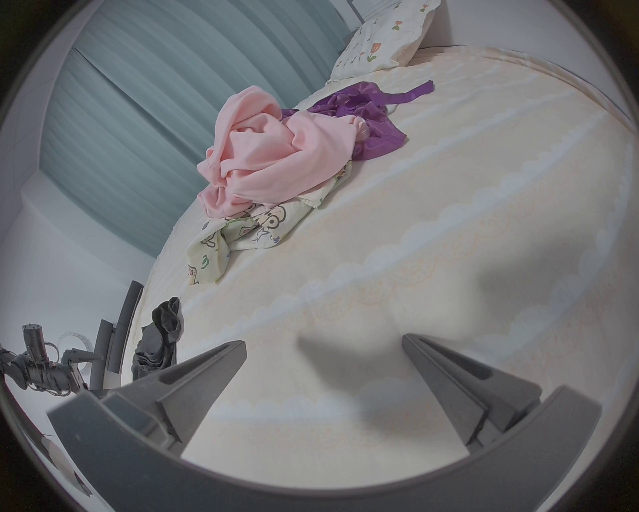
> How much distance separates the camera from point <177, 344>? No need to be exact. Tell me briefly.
Point <177, 344> is at a depth of 223 mm.
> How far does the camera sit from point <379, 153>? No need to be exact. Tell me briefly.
The range from the camera to point <379, 153> is 163 mm.
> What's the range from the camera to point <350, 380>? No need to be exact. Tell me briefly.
The z-distance from the camera to point <350, 380> is 84 mm.
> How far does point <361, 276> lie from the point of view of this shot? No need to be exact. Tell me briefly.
Point <361, 276> sits 113 mm from the camera.
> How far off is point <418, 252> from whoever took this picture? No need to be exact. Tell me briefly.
By my estimate, point <418, 252> is 99 mm from the camera.
